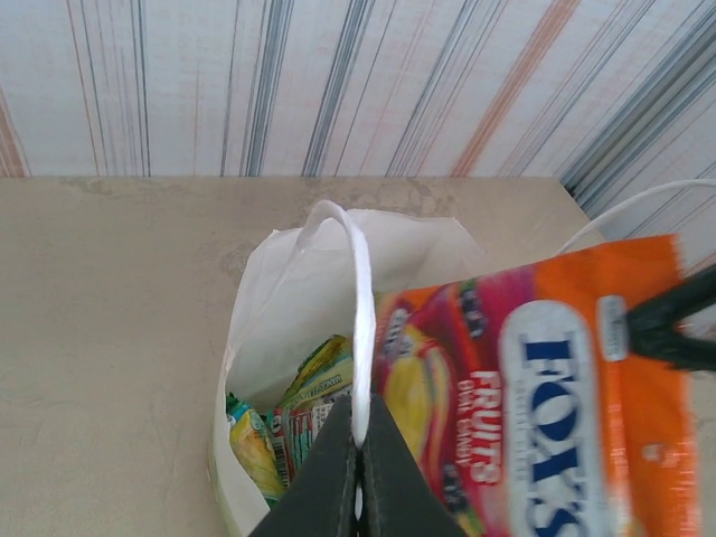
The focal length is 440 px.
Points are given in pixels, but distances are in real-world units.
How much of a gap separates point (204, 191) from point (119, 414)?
0.930 feet

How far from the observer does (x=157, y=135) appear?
19.55 inches

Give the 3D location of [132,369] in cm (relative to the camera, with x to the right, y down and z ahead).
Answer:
(-20.0, 9.4, 39.2)

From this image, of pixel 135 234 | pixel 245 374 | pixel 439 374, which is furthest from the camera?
pixel 135 234

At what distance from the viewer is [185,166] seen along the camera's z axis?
1.776 feet

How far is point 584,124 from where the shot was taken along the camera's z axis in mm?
739

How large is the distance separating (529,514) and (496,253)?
52.1cm

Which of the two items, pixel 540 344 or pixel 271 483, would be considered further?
pixel 271 483

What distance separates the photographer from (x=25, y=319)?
390 mm

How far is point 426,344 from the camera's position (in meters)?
0.220

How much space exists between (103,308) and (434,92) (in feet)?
1.546

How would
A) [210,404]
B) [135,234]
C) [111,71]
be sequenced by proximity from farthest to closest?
[135,234] > [111,71] > [210,404]

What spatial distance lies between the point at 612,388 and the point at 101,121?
1.687 feet

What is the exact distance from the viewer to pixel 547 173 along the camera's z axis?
2.705 ft

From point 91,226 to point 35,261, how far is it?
65 mm

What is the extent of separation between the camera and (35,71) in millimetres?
402

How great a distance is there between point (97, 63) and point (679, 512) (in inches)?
20.58

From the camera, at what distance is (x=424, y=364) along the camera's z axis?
0.717ft

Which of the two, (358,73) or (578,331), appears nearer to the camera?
(578,331)

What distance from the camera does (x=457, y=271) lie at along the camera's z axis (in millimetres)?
257

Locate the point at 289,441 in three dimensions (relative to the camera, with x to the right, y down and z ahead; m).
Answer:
(-0.045, 0.122, 0.303)

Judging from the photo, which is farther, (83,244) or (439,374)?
(83,244)

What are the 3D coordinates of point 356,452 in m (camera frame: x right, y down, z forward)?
(0.000, 0.031, 0.073)
